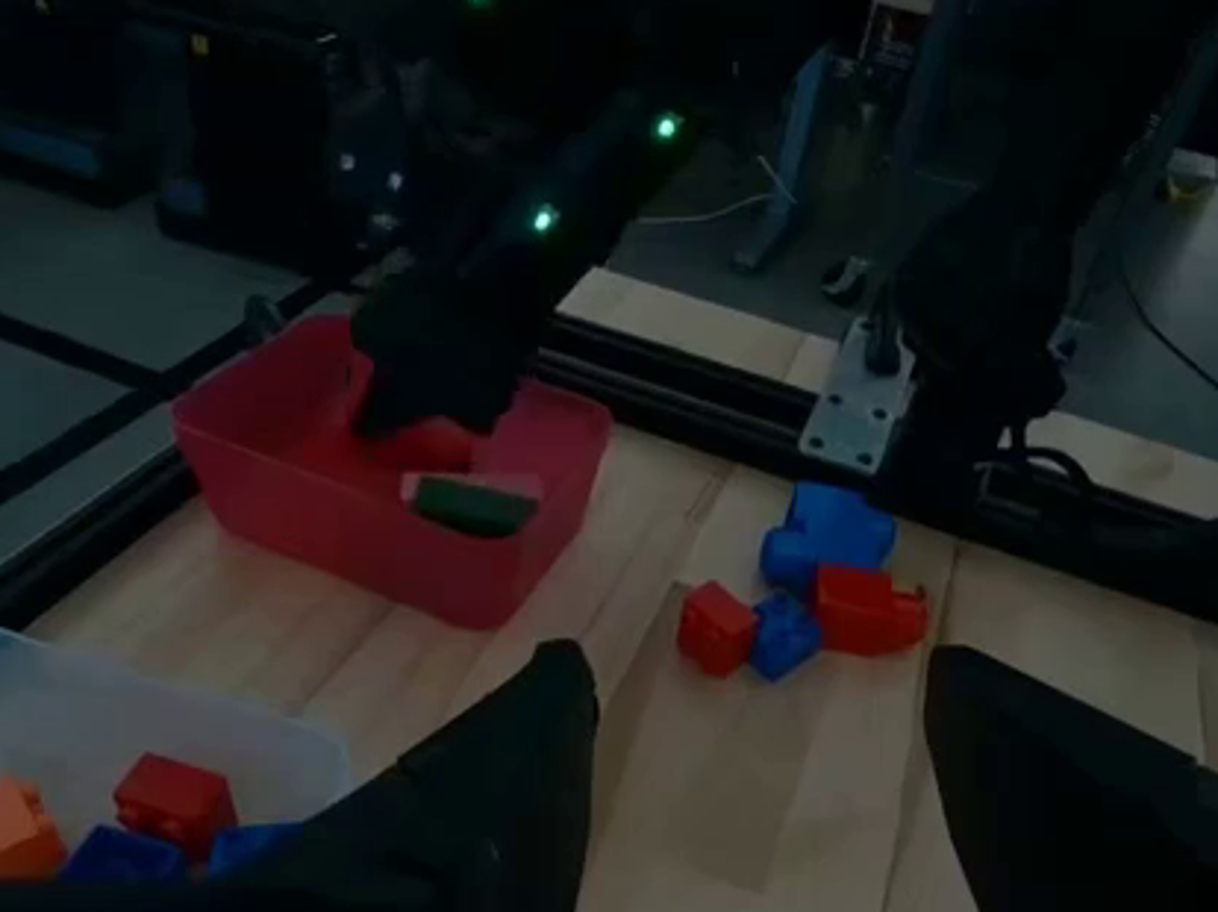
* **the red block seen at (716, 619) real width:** 0.037 metres.
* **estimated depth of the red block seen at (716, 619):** 0.443 metres.
